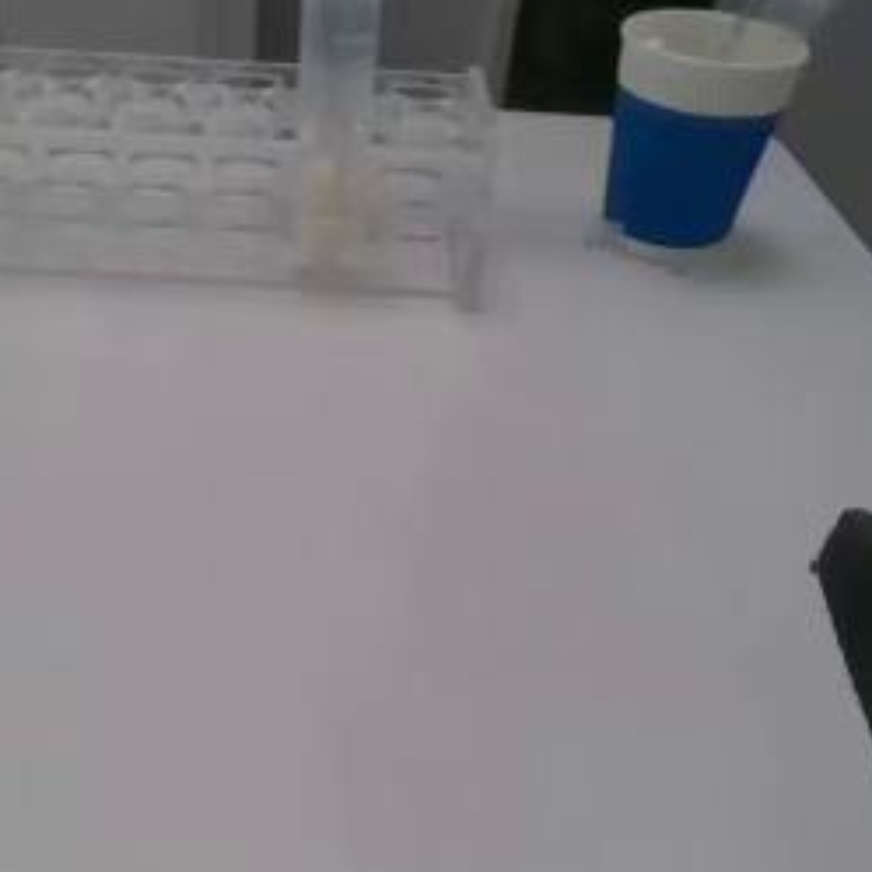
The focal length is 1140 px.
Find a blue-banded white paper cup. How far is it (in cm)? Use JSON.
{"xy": [709, 64], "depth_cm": 45.3}
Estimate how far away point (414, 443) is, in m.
0.40
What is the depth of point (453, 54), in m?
1.18
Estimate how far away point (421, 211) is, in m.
0.49
